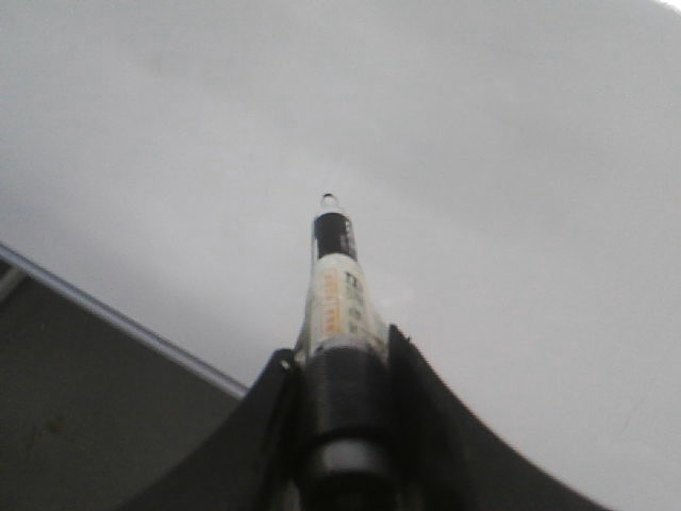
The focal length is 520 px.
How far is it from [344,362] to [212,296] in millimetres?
360

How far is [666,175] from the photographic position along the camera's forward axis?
0.28 metres

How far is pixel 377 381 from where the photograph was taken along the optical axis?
0.309 feet

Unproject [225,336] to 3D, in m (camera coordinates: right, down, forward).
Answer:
(-0.098, 0.081, 0.457)

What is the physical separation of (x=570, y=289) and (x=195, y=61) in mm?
291

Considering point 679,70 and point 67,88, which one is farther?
point 67,88

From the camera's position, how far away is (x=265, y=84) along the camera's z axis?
13.87 inches

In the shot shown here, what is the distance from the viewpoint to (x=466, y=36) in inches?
11.64

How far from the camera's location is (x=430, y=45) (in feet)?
1.00

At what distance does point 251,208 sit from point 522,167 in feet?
0.64

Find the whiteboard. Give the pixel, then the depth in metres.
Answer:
(479,159), 0.319 metres

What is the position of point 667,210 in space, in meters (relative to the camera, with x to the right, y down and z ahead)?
(0.182, -0.018, 0.292)

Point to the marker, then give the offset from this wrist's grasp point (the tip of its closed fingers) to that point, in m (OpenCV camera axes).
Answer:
(335, 287), offset (-0.003, -0.021, 0.011)

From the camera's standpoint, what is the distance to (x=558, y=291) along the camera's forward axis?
1.092 feet

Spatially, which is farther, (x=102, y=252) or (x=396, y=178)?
(x=102, y=252)

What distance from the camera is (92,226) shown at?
1.523 feet

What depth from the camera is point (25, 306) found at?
4.048 ft

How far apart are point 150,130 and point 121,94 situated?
0.03 m

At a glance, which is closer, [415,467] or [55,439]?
[415,467]
